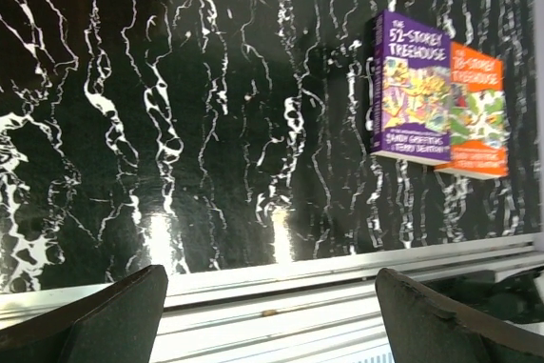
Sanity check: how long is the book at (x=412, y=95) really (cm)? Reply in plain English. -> The true length of the book at (x=412, y=95), not its pixel size, is 20.3 centimetres.
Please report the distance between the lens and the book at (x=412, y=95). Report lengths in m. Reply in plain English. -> The z-distance from the camera to the book at (x=412, y=95) is 0.525 metres.
